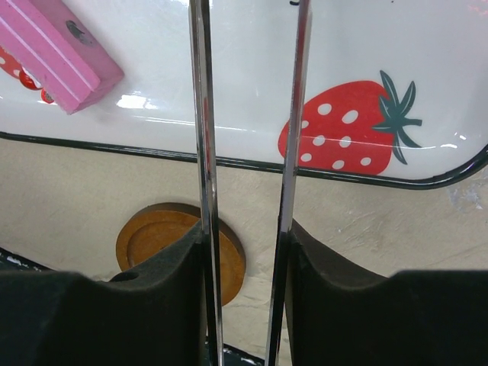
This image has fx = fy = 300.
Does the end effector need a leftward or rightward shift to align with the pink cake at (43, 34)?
It's left for the pink cake at (43, 34).
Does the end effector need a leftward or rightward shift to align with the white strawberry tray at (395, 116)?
It's right for the white strawberry tray at (395, 116).
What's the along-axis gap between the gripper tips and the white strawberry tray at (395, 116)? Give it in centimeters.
Close to 6.5 cm.
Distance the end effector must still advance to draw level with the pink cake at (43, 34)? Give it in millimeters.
79 mm ahead.
